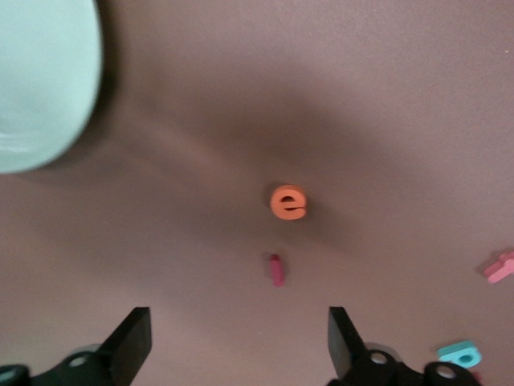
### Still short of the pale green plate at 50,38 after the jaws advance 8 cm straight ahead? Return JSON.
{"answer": false}

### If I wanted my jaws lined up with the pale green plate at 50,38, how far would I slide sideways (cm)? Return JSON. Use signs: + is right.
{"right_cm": -12.2}

